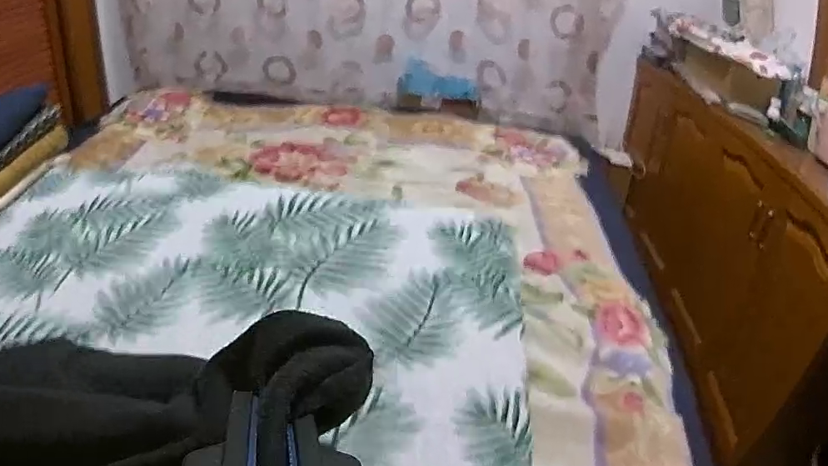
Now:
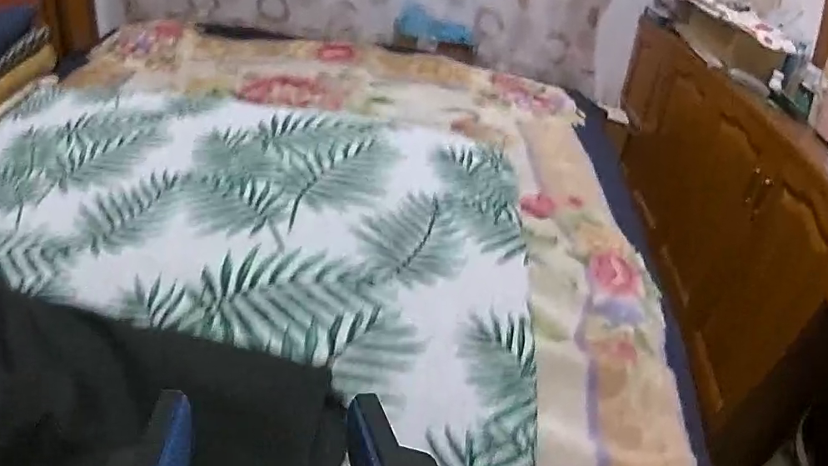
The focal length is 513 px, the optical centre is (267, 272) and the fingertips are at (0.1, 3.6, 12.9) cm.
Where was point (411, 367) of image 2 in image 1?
[410, 446]
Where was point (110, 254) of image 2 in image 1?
[127, 341]
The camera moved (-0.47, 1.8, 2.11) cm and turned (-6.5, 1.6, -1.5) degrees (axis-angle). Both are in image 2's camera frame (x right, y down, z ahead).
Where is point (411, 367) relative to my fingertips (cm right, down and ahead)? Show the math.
Same point in image 1: (410, 446)
Lens distortion: too large to triangulate
Estimated depth ~ 26.0 cm
Right of the camera ~ 7.6 cm
Down from the camera ~ 5.0 cm
Offset = (right, down, depth) - fingertips = (7.6, 5.0, 26.0) - (0.1, 3.6, 12.9) = (7.5, 1.4, 13.1) cm
If I closed now, would that point be between the fingertips? no
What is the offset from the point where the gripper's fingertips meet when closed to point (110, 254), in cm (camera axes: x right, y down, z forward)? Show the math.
Same point in image 1: (127, 341)
Lens distortion: too large to triangulate
Estimated depth ~ 33.0 cm
Right of the camera ~ -10.4 cm
Down from the camera ~ -1.2 cm
Offset = (right, down, depth) - fingertips = (-10.4, -1.2, 33.0) - (0.1, 3.6, 12.9) = (-10.5, -4.8, 20.1) cm
If I closed now, would that point be between the fingertips? no
